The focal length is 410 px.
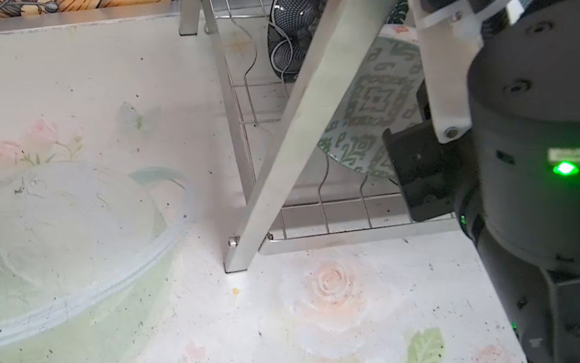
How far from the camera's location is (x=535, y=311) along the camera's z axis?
17.5cm

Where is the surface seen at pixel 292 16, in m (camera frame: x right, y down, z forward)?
(-0.004, -0.154, 0.443)

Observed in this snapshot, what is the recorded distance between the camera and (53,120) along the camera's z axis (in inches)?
14.67

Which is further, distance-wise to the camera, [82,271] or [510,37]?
[82,271]

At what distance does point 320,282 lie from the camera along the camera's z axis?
376mm

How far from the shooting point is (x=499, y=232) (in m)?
0.157

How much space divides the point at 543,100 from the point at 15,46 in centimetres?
46.2

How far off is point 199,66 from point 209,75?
0.051ft

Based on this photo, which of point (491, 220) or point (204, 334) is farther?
point (204, 334)

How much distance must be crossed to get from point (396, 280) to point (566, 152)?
0.289 metres

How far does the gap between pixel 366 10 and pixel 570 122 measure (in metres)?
0.066

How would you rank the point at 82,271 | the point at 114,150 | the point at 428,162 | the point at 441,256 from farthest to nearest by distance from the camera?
1. the point at 441,256
2. the point at 114,150
3. the point at 82,271
4. the point at 428,162

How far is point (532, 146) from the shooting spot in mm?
128

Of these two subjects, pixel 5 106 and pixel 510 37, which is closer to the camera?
pixel 510 37

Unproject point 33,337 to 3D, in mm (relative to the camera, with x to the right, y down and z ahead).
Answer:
(-203, 115, 282)

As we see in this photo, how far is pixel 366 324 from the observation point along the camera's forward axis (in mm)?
370

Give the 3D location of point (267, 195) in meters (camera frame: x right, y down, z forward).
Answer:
(-0.016, 0.008, 0.249)

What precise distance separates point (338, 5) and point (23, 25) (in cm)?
43.7

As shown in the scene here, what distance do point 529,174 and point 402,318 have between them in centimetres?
27.6

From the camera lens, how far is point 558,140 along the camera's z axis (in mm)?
124

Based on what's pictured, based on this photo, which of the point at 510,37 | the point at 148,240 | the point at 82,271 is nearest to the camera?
the point at 510,37

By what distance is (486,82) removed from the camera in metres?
0.142

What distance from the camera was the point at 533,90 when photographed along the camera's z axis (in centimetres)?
13.2
